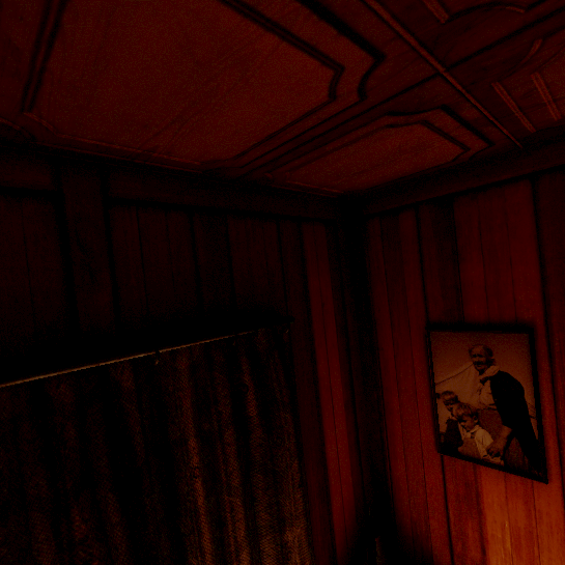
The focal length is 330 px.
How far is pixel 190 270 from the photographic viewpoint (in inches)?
48.1

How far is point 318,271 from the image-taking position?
5.75 feet

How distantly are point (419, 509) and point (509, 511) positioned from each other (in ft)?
1.45

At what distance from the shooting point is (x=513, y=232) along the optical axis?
4.63 feet

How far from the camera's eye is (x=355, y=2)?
56 centimetres

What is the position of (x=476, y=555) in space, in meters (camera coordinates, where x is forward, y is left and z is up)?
(1.57, -0.92, -1.30)

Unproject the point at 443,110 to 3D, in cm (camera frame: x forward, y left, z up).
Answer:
(97, -45, 48)

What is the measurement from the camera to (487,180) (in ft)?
4.81

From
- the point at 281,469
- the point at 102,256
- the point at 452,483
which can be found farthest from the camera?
the point at 452,483

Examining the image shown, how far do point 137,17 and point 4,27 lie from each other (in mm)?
205

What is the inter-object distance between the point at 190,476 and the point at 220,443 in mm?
139

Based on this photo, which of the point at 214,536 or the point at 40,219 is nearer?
the point at 40,219

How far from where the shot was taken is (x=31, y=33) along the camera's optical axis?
53cm

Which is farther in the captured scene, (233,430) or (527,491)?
(527,491)

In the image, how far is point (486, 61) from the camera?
768mm

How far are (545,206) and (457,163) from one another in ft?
1.22

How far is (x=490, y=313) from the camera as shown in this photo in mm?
1482

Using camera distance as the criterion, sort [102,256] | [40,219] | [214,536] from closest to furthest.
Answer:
[40,219]
[102,256]
[214,536]

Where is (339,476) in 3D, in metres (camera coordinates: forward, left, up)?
(1.73, -0.30, -1.03)

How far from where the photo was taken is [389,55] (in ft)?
2.30

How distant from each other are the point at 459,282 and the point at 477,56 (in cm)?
103

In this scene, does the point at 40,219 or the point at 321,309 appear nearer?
the point at 40,219

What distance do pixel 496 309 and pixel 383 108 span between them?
1034mm
